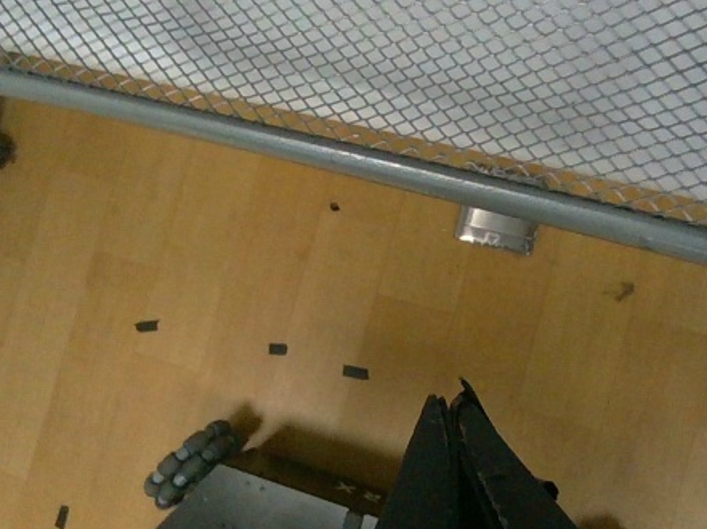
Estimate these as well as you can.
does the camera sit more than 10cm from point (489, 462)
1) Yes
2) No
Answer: 2) No
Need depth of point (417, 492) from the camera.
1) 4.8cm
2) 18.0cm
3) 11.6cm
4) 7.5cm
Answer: 4) 7.5cm
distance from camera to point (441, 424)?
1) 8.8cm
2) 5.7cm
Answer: 1) 8.8cm
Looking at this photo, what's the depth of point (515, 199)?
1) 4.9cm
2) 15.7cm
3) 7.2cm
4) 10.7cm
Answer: 2) 15.7cm
